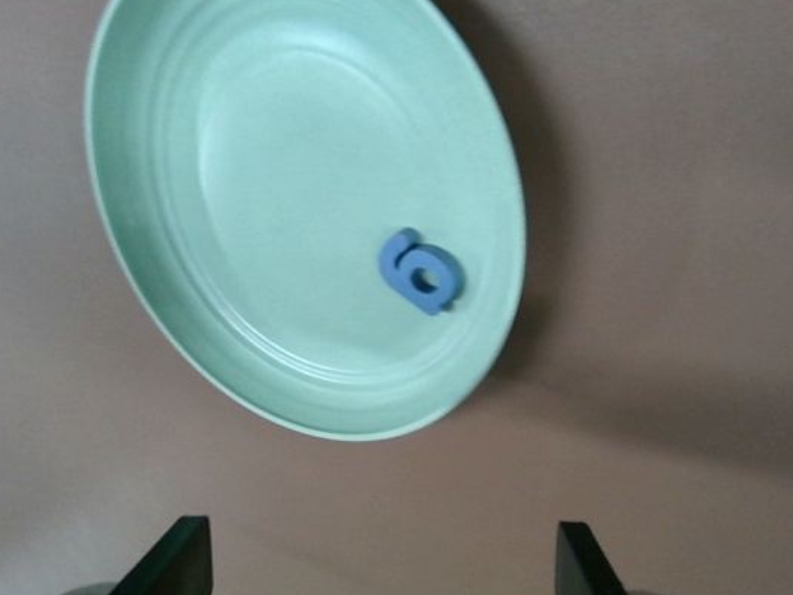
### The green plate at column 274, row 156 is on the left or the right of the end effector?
left

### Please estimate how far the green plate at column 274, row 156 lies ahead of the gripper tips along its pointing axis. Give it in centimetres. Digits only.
8.8

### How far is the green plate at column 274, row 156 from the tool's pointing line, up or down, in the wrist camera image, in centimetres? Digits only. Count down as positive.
-12.6

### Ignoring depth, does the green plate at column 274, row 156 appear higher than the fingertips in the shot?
yes

